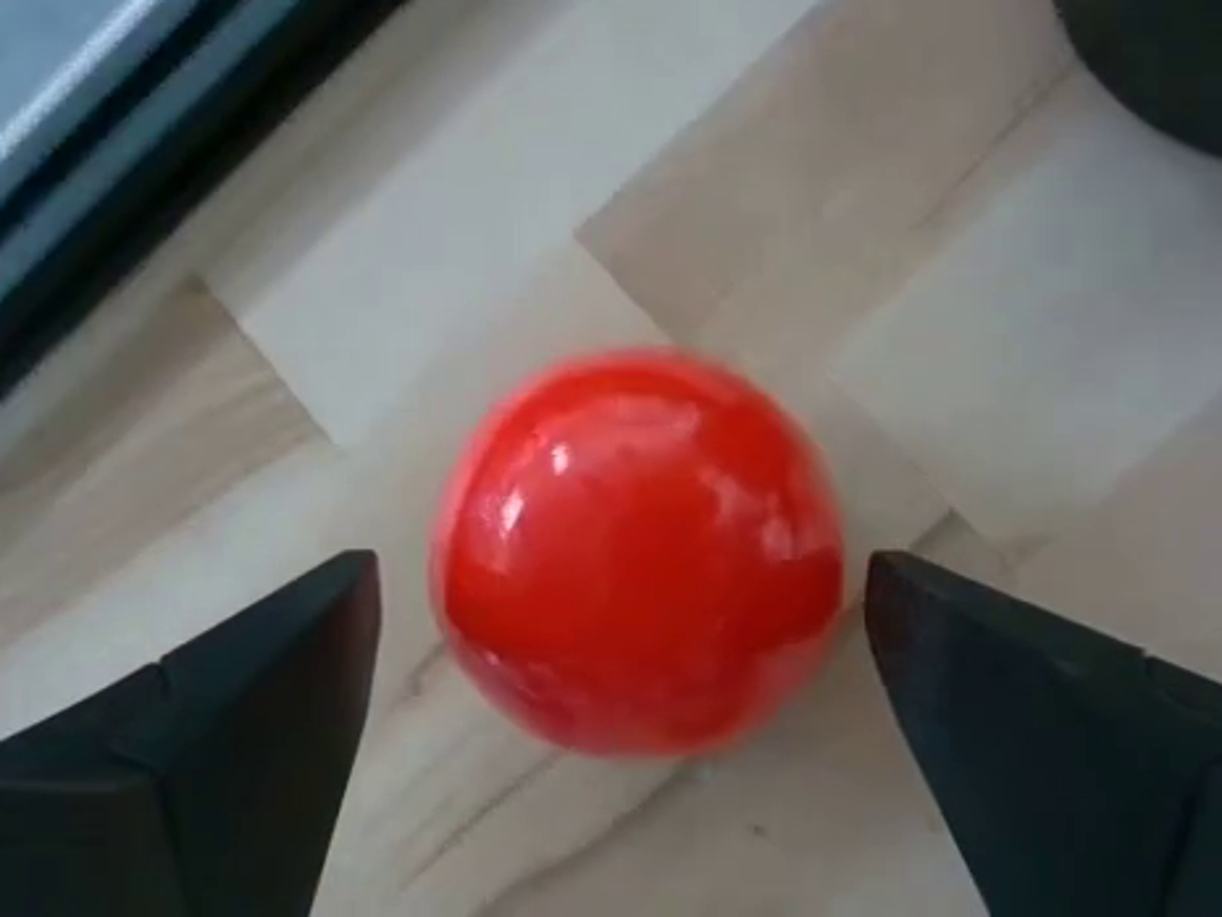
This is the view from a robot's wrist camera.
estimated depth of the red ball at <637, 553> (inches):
4.0
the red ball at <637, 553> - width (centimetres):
5.4
